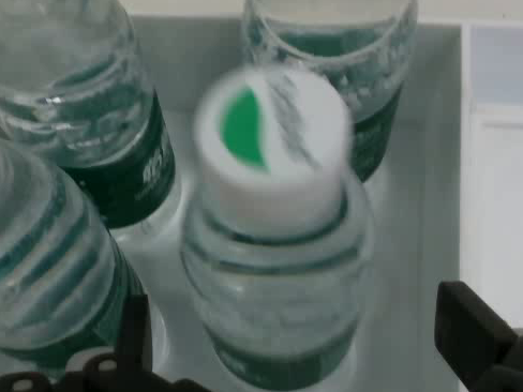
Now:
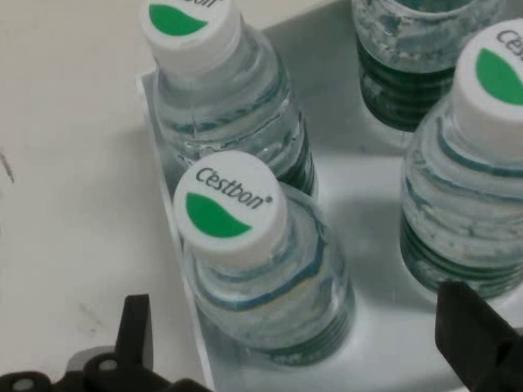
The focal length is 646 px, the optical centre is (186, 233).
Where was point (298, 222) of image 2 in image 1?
[22, 207]
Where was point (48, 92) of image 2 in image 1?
out of view
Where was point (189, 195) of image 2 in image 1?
out of view
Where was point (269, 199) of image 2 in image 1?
out of view
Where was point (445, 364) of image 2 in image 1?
out of view
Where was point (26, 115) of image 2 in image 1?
out of view
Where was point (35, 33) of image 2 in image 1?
out of view
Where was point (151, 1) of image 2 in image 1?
out of view
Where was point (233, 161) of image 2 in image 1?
out of view
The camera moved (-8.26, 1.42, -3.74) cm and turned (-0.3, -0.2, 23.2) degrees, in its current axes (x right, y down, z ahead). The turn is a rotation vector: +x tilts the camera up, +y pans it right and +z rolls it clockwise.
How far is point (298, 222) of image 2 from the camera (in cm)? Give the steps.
In image 1: (22, 207)
Lens distortion: small
Without the rotation = (22, 207) rotated by (0.3, 0.2, -23.2) degrees = (27, 270)
Parallax in x = 27 - 298 = -271 px
Pixels from centre = 27 - 186 = -159 px
Depth = (focal length * move right - pixels from centre * move ahead) / parallax = (646 * (-8.26) - (-159) * (-3.74)) / (-271) = (-5335.96 - 594.66) / (-271) = -5930.62 / (-271) = 21.9 cm
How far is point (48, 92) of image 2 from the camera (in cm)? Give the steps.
In image 1: out of view, so can't triangulate
Depth: about 45.6 cm
